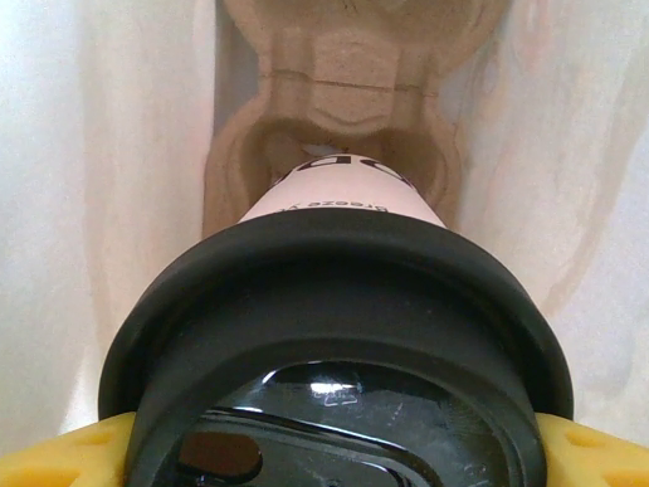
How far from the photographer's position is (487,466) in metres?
0.075

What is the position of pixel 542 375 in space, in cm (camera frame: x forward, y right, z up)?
(8.6, 3.9, -2.3)

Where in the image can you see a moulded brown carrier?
(361, 43)

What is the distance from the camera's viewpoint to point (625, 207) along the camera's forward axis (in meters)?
0.240

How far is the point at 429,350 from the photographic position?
0.066 m

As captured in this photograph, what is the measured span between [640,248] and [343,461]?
233 mm

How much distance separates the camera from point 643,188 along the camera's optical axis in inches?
9.30

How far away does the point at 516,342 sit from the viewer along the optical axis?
0.277 ft

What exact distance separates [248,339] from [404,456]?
0.032 metres

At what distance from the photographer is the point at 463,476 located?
7.7 cm

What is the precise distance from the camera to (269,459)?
8.1cm

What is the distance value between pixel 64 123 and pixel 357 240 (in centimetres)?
20.3

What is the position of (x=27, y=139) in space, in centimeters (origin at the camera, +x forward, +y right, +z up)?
(22.9, -13.7, 4.8)

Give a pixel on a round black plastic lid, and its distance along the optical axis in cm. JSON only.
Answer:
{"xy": [336, 370], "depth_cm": 7.1}

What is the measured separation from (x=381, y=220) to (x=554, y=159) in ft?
0.607

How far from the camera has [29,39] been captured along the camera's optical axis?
213 millimetres
